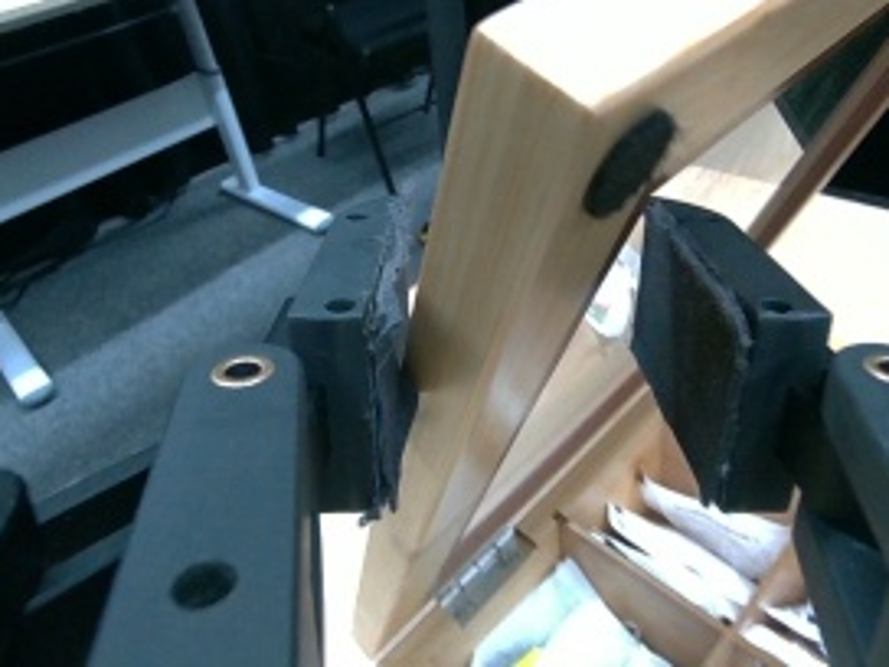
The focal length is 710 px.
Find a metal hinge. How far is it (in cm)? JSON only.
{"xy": [485, 577], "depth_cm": 24.6}
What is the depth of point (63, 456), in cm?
136.0
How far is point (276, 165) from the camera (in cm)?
227.8
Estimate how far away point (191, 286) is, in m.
1.79
